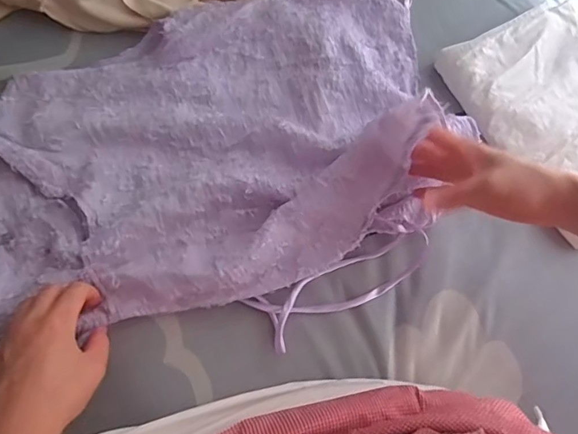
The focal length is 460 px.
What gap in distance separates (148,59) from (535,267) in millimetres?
533

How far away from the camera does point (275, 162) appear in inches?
20.27

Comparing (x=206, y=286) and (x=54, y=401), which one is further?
(x=206, y=286)

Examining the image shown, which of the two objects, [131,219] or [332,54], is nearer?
[131,219]

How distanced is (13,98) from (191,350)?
0.373 metres

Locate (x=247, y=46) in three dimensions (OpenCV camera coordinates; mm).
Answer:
(-54, -223, 582)

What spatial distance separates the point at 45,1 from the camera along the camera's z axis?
58.3 centimetres

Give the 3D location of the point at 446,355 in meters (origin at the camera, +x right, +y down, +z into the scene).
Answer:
(0.171, 0.148, 0.499)

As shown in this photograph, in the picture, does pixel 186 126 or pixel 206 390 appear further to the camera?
pixel 186 126

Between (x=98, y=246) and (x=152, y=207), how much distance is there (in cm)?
6.3

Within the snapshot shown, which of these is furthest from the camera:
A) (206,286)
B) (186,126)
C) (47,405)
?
(186,126)

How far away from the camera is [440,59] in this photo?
1.841 ft

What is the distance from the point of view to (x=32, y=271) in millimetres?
499

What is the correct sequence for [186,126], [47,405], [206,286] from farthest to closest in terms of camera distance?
1. [186,126]
2. [206,286]
3. [47,405]

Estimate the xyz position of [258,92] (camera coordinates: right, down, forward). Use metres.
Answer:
(-0.038, -0.158, 0.569)

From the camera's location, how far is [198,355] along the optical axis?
492 millimetres

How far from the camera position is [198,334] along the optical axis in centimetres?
49.7

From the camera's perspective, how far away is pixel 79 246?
49.0 centimetres

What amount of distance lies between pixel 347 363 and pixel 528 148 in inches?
12.77

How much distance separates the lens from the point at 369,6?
1.948ft

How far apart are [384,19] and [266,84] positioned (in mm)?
188

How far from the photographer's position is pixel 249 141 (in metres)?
0.526

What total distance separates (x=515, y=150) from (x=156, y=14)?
486 mm
